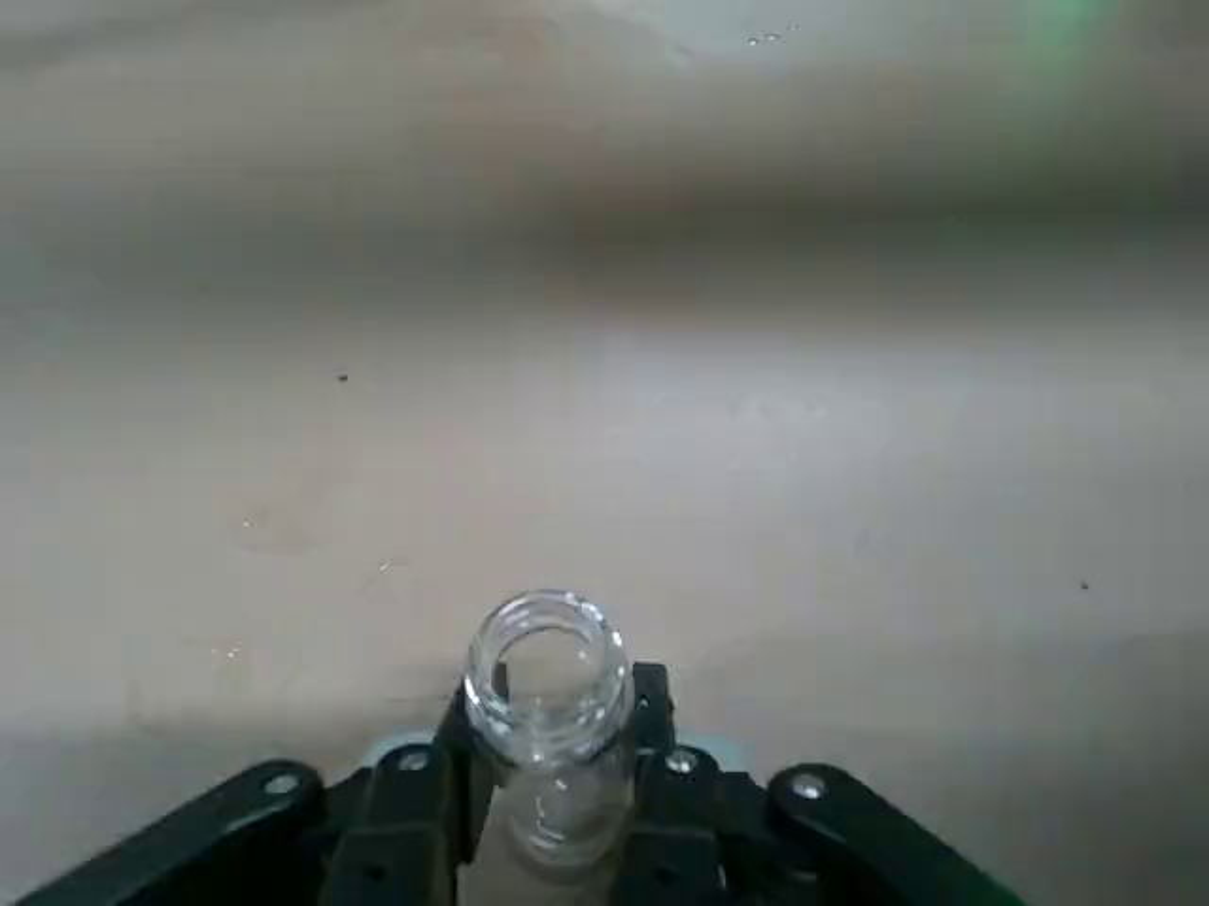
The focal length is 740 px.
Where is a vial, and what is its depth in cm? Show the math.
Location: (552, 712)
Endpoints: (477, 736), (627, 733)
Size in the image = sqrt((627 - 477)^2 + (736 - 733)^2) = 150 px
Real size ≈ 2.5 cm
Distance from the camera = focal length * real size / size in the image = 740 * 2.5 / 150 = 12.3 cm
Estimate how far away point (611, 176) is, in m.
0.324
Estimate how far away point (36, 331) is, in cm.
25.9
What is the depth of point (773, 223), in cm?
30.2
